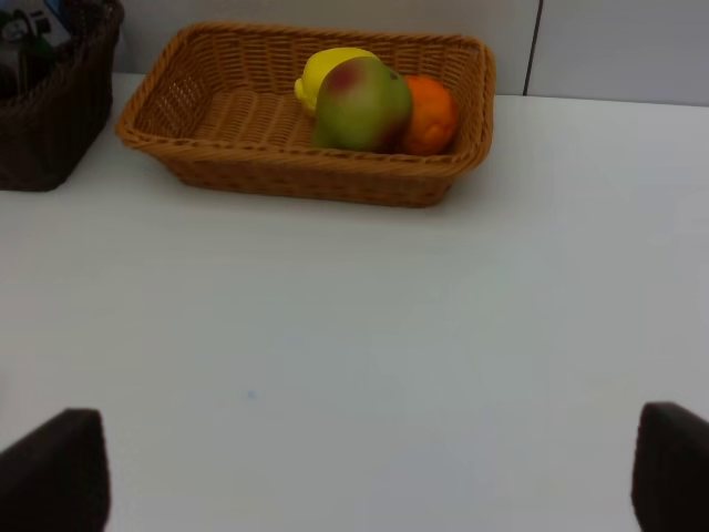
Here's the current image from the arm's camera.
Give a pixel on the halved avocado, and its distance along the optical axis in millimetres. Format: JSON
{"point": null, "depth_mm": null}
Point to the light orange-tan basket, then give the depth in millimetres. Format: JSON
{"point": [299, 176], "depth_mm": 553}
Please identify which of the spot at pixel (544, 214) and the spot at pixel (400, 28) is nearest the camera. Format: JSON
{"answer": "spot at pixel (544, 214)"}
In this picture, how far from the camera is the spot at pixel (40, 242)? Use millimetres. No need to be exact. Format: JSON
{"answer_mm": 552}
